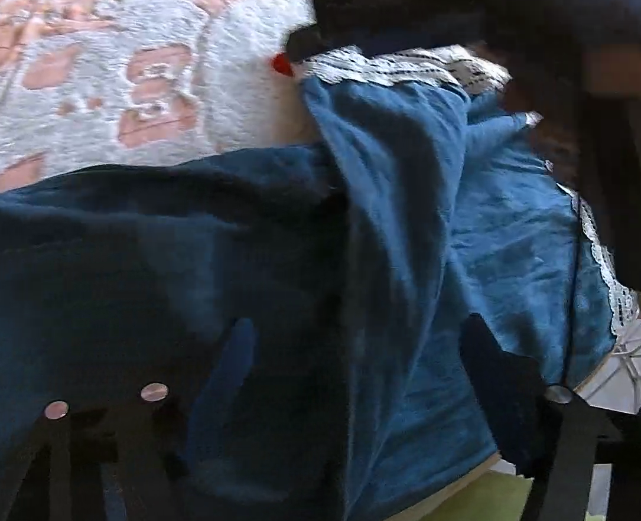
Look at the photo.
Tell me the distance from the viewpoint to point 156,415.
That's 3.2 inches.

Where along the depth axis is point 144,110, counting from the camera?
Point 144,110 sits about 7.3 inches away.

Point 379,309 nearer to the lens than point 373,24? (yes/no)
no

Depth reading at point 501,392?
Depth: 3.1 inches.

Point 156,415 to point 501,392, how far?
Estimated: 3.5 inches.

Say which is nearer to the lens: point 507,349 or point 550,440.
The nearer one is point 550,440.

